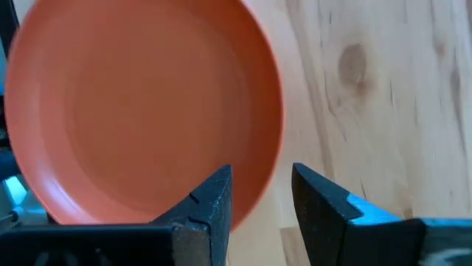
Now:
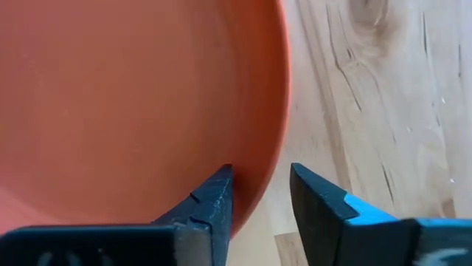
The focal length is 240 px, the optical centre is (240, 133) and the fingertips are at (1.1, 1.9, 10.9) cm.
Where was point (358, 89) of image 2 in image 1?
[344, 125]
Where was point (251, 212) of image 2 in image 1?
[255, 206]
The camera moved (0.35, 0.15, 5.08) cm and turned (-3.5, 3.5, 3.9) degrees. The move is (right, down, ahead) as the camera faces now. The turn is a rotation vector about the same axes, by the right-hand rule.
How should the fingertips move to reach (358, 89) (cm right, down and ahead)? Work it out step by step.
Same point in image 1: (344, 125)
Lens distortion: small
Without the rotation = (344, 125) rotated by (3.5, -3.5, -3.9) degrees = (326, 104)
Parallax in x = 326 − 358 = -32 px
Pixels from centre = 326 − 240 = 86 px
Depth = (focal length × move right − pixels from centre × move ahead) / parallax = (240 × 0.35 − 86 × 5.08) / (-32) = (84 − 436.88) / (-32) = -352.88 / (-32) = 11.0 cm
Right of the camera = (x − centre x) × depth / focal length = (358 − 240) × 11.0 / 240 = 5.4 cm
Down from the camera = (y − centre y) × depth / focal length = (89 − 133) × 11.0 / 240 = -2.0 cm
Offset = (right, down, depth) − fingertips = (5.4, -2.0, 11.0) − (1.1, 1.9, 10.9) = (4.3, -3.9, 0.1) cm
Would the fingertips close on that exact spot? no
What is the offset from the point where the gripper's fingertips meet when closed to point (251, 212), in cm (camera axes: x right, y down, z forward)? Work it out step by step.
Same point in image 1: (255, 206)
Lens distortion: small
Without the rotation = (255, 206) rotated by (3.5, -3.5, -3.9) degrees = (245, 189)
Parallax in y = 189 − 212 = -23 px
Pixels from centre = 189 − 133 = 56 px
Depth = (focal length × move down − pixels from centre × move ahead) / parallax = (240 × 0.15 − 56 × 5.08) / (-23) = (36 − 284.48) / (-23) = -248.48 / (-23) = 10.8 cm
Right of the camera = (x − centre x) × depth / focal length = (251 − 240) × 10.8 / 240 = 0.5 cm
Down from the camera = (y − centre y) × depth / focal length = (212 − 133) × 10.8 / 240 = 3.6 cm
Offset = (right, down, depth) − fingertips = (0.5, 3.6, 10.8) − (1.1, 1.9, 10.9) = (-0.6, 1.7, -0.1) cm
Would the fingertips close on that exact spot? maybe
